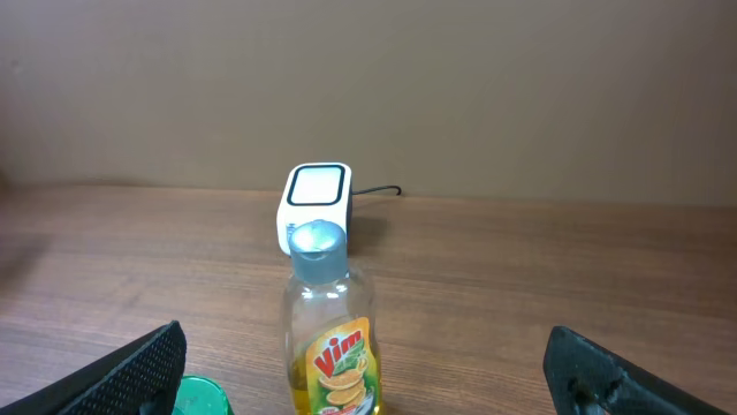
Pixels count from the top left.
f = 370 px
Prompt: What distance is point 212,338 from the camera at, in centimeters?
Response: 36.4 cm.

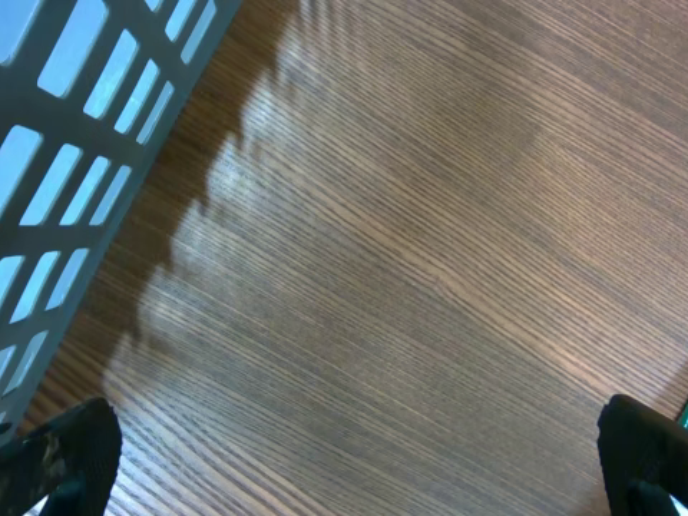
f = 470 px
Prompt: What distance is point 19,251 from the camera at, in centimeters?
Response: 17.0 cm.

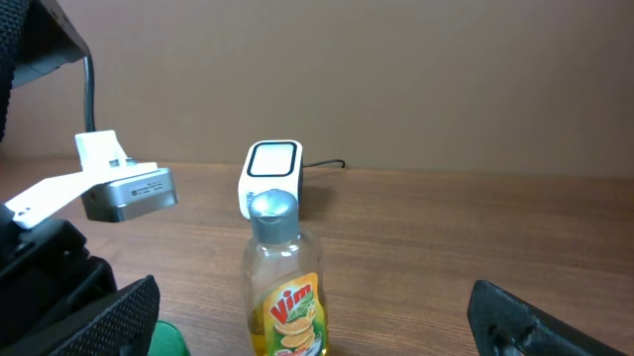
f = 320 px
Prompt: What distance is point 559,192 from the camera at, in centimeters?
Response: 50.9 cm.

